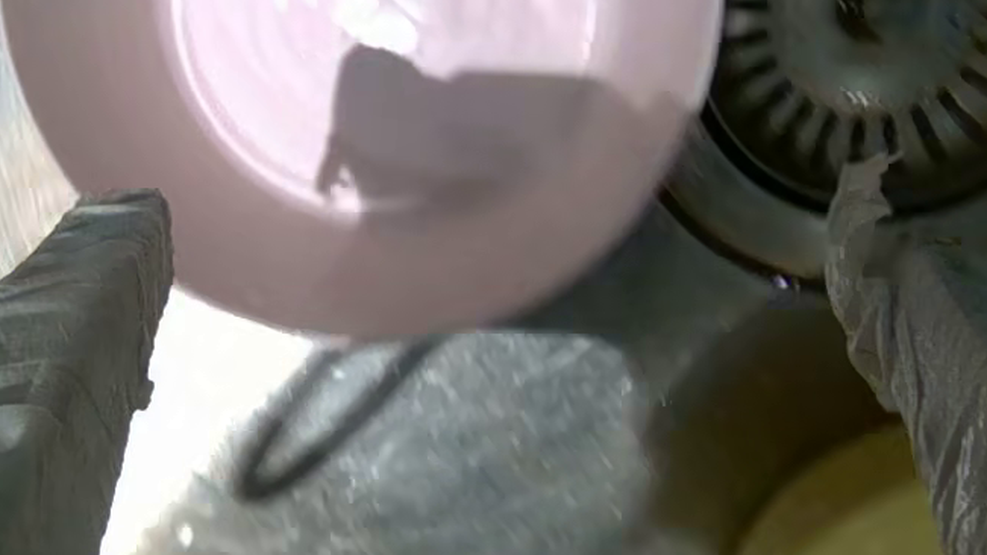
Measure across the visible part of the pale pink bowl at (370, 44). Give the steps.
Actual size ≈ 11.8 cm
Endpoints: (9, 44), (714, 44)
Apparent size = 714 - 9 = 705 px
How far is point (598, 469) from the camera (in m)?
0.232
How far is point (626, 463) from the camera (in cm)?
23.1
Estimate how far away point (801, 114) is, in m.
0.203
